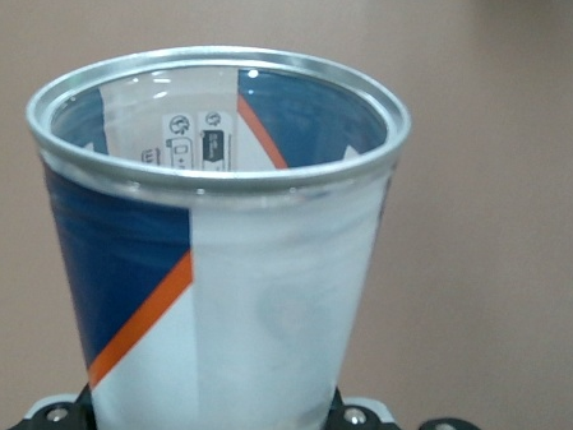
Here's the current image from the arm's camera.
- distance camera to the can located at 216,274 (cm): 8.7
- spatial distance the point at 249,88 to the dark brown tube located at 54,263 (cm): can't see any dark brown tube
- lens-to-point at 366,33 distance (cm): 37.8
